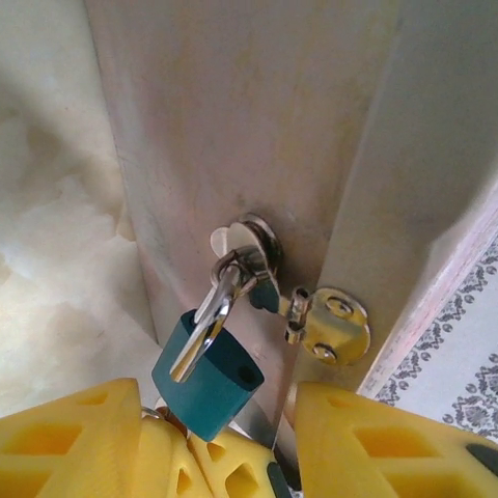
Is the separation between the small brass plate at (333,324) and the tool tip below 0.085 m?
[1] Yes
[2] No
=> 1
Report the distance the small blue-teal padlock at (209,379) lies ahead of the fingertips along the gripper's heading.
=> 0.006 m
